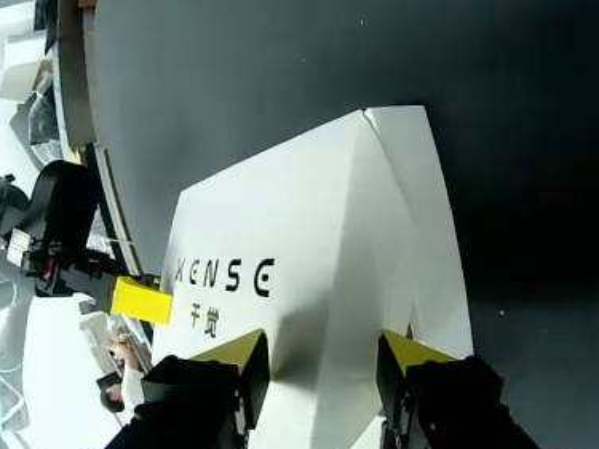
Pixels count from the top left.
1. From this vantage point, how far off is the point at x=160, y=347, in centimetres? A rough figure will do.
Looks like 24 centimetres.
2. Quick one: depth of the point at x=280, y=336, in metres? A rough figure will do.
Around 0.12 metres.
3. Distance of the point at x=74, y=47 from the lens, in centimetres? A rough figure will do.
Approximately 146 centimetres.
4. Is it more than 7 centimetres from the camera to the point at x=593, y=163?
Yes
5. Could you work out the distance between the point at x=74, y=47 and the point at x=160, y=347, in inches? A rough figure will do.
My estimate is 82 inches.
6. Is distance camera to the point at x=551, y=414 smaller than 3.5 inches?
No
